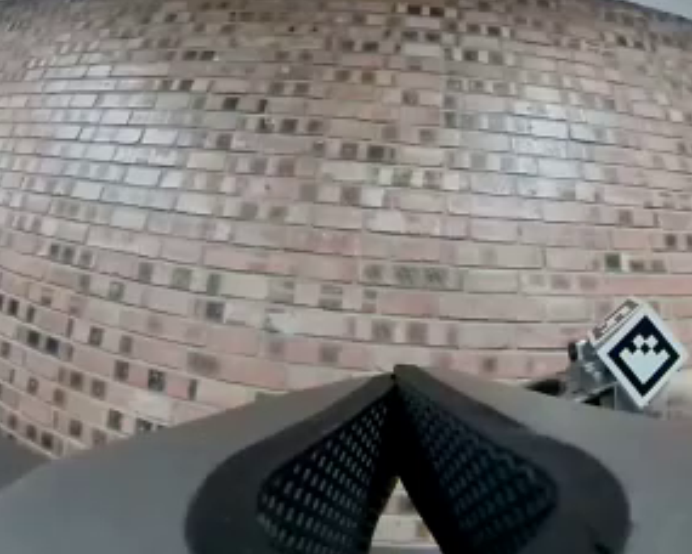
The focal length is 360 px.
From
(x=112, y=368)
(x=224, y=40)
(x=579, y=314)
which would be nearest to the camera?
(x=579, y=314)

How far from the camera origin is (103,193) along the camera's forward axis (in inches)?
37.20

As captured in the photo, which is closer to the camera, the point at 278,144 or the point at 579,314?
the point at 579,314

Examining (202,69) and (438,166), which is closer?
(438,166)

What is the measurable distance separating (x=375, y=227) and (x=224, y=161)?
1.417 feet

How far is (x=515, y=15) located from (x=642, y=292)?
3.057 ft

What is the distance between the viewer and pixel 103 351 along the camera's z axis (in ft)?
2.861

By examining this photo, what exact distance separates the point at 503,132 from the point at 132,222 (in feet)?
3.298

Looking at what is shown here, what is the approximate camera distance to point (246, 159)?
0.902 metres

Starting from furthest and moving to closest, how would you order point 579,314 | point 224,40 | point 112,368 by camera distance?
1. point 224,40
2. point 112,368
3. point 579,314

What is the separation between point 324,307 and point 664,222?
2.939ft

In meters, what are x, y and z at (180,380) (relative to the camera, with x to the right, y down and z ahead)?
(-0.373, 0.243, 0.837)

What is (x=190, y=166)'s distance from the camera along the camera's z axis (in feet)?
3.018

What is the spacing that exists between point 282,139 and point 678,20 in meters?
1.568

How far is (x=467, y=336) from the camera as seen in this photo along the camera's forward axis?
0.777 m

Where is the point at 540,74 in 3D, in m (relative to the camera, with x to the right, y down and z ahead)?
(0.561, -0.570, 0.849)

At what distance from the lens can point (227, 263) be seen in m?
0.864

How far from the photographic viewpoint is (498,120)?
840 mm

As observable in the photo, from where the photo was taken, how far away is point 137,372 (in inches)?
33.57

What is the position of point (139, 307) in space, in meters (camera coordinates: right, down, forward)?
(-0.501, 0.090, 0.877)

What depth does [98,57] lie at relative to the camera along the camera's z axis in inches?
41.36

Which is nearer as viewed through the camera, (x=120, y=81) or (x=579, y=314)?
(x=579, y=314)

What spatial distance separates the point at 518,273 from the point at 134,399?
0.933 m
